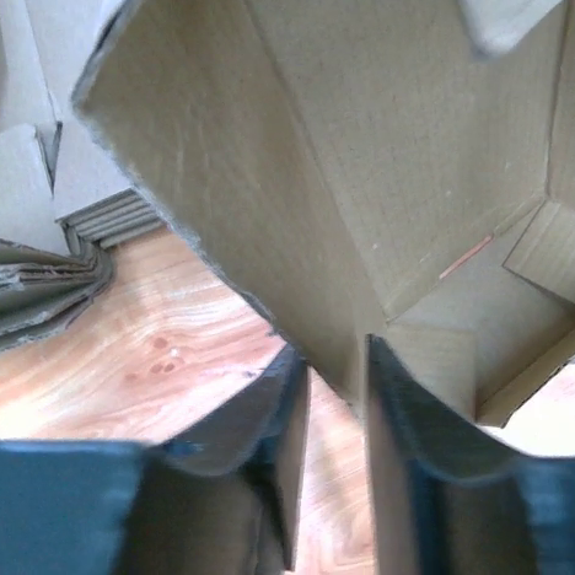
Along where the gripper points, the separation between its tips and the box at (410, 182) is 1.8 inches.
To be in line with the box at (410, 182), the fingertips should slide 0.9 inches to the right.
